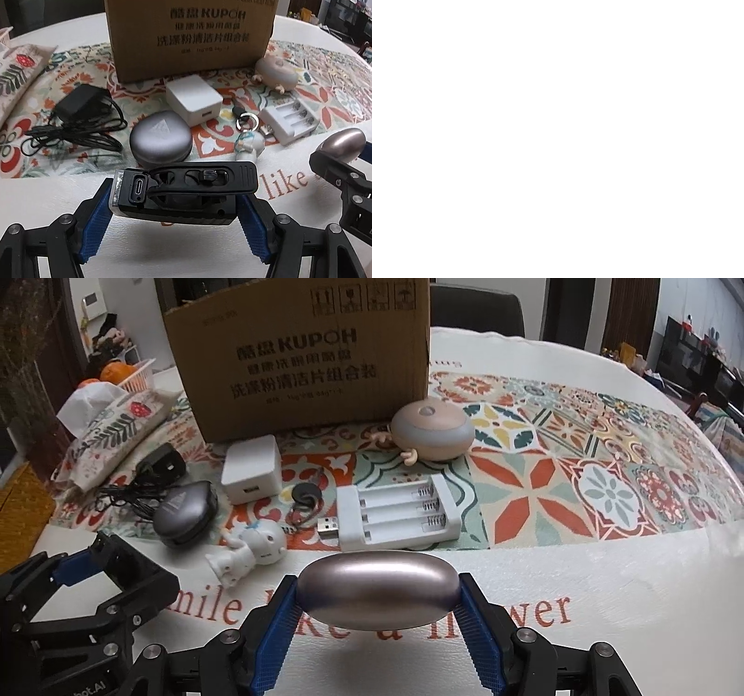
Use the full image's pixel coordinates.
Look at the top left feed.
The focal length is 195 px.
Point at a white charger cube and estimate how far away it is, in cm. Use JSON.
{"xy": [194, 100], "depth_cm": 19.3}
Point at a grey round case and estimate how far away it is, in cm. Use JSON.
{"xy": [161, 137], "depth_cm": 15.6}
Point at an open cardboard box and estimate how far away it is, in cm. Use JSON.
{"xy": [192, 24], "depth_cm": 20.0}
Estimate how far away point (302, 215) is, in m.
0.134
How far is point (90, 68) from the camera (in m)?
0.275
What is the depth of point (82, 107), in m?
0.174
